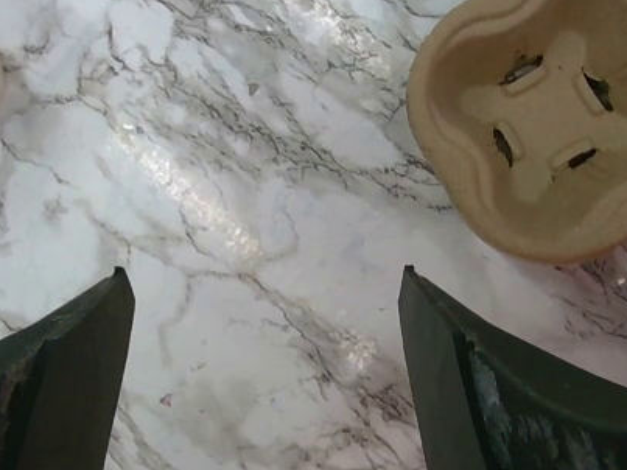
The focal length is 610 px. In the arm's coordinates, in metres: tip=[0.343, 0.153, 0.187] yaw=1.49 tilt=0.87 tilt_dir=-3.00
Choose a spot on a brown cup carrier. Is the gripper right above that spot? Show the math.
Brown cup carrier: at (587, 95)
Going straight down, the gripper lands at: (361, 238)
Gap right in the image ≈ 0.100 m
Gap up in the image ≈ 0.063 m
Image right, in the arm's axes = (cos(yaw), sin(yaw)) = (cos(1.49), sin(1.49)) = (0.081, 0.997)
Image up, in the arm's axes = (-sin(yaw), cos(yaw)) = (-0.997, 0.081)
Move = gap right × image right + gap up × image up = 0.100 × (0.081, 0.997) + 0.063 × (-0.997, 0.081) = (-0.055, 0.105) m
New position = tip + move = (0.343, 0.153) + (-0.055, 0.105) = (0.288, 0.258) m
Distance to move = √((-0.055)² + 0.105²) = 0.119 m
Lined up (within 0.02 m)? 0.119 ≥ 0.02, so no
